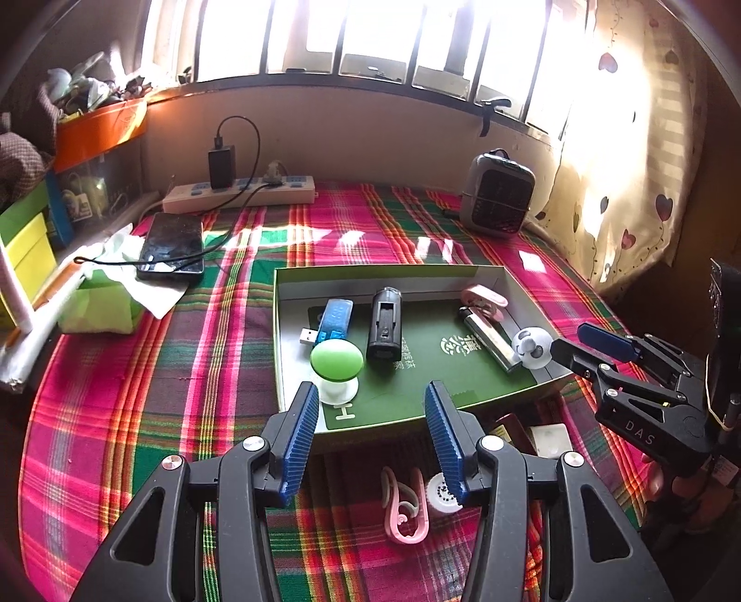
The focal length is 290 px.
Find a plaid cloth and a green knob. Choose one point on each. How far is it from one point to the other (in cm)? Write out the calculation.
Plaid cloth: pixel (189, 385), depth ≈ 17.7 cm
Green knob: pixel (335, 360), depth ≈ 17.6 cm
Gap in the image plane ≈ 11.5 cm
Depth gap = 17.7 - 17.6 = 0.1 cm
Distance = √(gap in the image plane² + depth gap²) = √(11.5² + 0.1²) = 11.5 cm
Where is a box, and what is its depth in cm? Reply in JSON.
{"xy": [441, 350], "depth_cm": 23.9}
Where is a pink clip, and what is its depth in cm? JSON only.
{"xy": [417, 506], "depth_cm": 13.4}
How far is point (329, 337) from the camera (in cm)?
21.0
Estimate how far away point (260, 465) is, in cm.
7.0
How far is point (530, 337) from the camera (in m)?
0.229
